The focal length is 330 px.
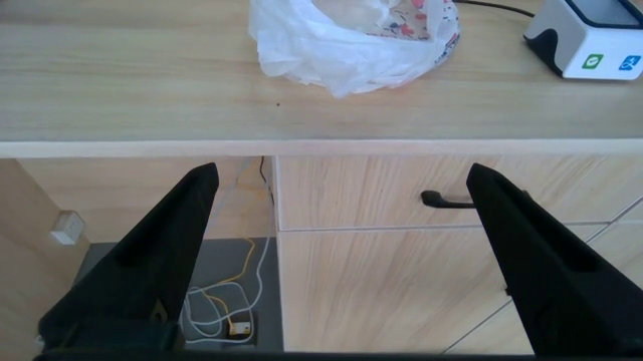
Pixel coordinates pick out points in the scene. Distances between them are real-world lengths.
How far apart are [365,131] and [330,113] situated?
4.1 centimetres

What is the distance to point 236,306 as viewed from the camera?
1119 millimetres

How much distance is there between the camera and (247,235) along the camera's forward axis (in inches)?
48.59

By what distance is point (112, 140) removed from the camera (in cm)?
27.7

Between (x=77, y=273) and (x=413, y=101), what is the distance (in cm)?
131.8

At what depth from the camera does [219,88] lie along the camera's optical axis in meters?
0.339

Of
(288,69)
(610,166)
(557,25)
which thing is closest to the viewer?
(288,69)

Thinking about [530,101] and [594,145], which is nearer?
[594,145]

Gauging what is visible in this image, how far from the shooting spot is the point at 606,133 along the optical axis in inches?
12.83

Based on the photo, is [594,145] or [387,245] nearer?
[594,145]

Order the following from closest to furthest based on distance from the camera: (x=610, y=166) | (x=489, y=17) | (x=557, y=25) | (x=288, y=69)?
(x=288, y=69)
(x=610, y=166)
(x=557, y=25)
(x=489, y=17)

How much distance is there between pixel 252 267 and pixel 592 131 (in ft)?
3.525

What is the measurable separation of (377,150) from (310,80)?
0.106 m

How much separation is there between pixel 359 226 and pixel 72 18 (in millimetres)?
457

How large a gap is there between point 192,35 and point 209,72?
92 millimetres

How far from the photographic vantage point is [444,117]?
329 mm

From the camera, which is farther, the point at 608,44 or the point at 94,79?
the point at 608,44

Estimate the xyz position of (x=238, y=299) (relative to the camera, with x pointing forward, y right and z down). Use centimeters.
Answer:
(113.2, -28.2, 39.3)

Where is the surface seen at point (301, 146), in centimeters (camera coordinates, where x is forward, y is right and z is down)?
(29.4, -1.7, -3.4)

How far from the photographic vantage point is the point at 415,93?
1.159 feet

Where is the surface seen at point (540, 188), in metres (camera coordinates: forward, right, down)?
(0.360, 0.241, 0.003)

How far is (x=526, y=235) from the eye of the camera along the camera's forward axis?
0.095m

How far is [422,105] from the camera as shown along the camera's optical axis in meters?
0.340
